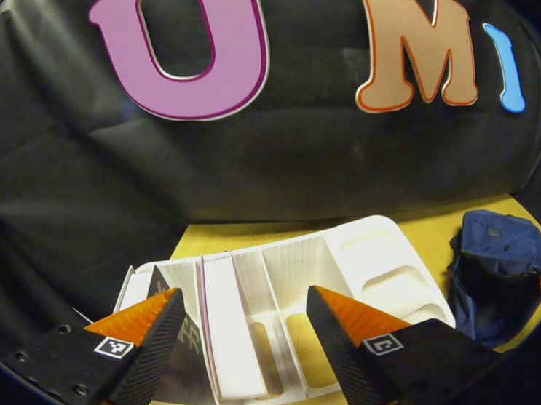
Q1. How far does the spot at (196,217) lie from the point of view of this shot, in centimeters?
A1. Close to 50.2 cm.

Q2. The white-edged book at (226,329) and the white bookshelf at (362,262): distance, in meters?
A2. Somewhere around 0.176 m.

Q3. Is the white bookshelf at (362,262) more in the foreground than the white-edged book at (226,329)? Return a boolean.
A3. false

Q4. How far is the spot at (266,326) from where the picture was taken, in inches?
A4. 13.2 in.

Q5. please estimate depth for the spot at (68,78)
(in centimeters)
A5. 23.0 cm, roughly.

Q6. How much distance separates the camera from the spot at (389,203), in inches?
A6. Somewhere near 19.2 in.

